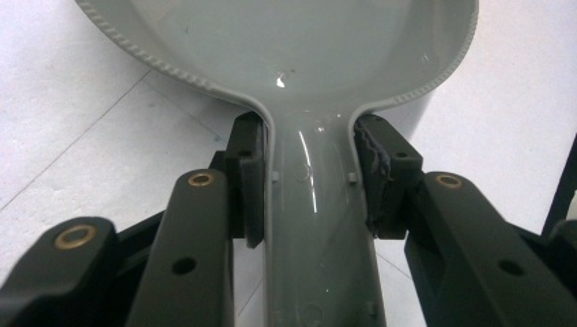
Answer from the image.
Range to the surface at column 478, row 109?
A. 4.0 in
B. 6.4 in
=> B
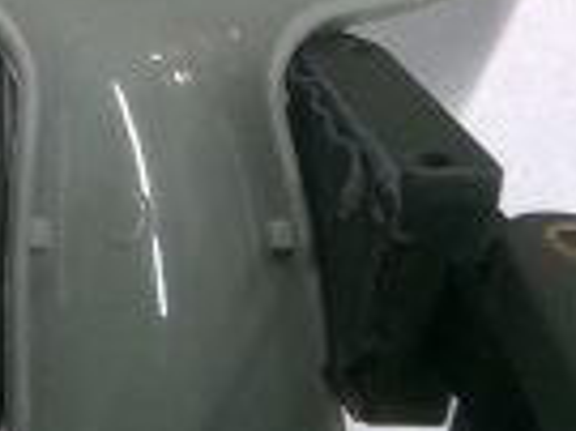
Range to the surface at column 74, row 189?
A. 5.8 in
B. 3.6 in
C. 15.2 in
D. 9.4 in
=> B
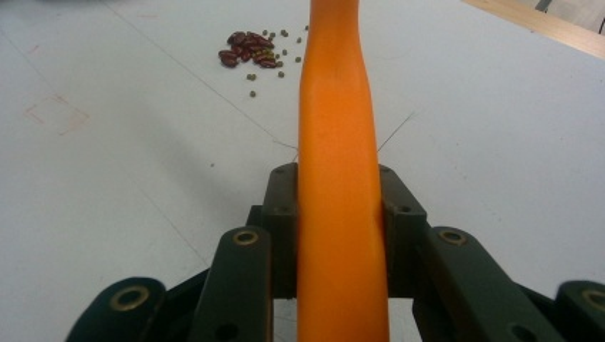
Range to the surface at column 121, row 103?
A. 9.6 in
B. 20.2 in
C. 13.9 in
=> A
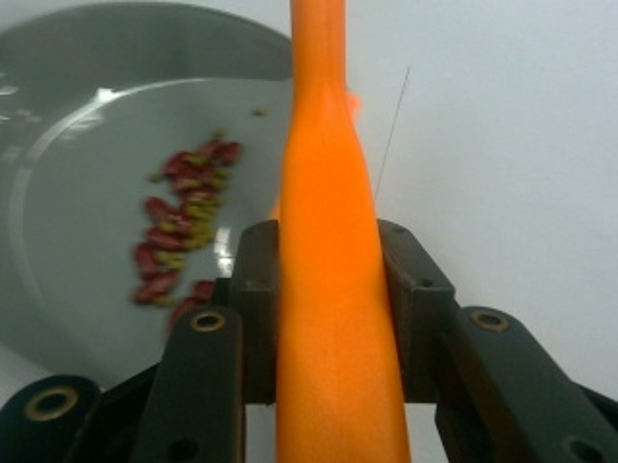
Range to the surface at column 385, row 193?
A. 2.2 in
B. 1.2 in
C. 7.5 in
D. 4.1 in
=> C
